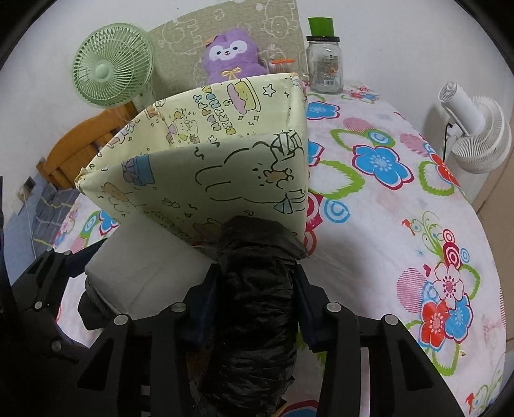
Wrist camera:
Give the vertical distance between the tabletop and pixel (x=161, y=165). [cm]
Its height is 9.2 cm.

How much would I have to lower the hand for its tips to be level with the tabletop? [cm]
I'd estimate 1.7 cm.

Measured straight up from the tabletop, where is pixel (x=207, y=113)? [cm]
Its height is 6.4 cm.

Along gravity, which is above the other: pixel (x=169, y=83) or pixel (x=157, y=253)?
Pixel (x=169, y=83) is higher.

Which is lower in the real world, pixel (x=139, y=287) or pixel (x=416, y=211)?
Pixel (x=416, y=211) is lower.

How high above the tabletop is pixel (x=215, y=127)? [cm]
Its height is 4.3 cm.

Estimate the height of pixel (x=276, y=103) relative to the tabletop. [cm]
Its height is 6.4 cm.

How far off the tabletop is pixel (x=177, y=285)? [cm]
It's 4.4 cm up.

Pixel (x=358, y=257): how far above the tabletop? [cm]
It's 0.0 cm up.

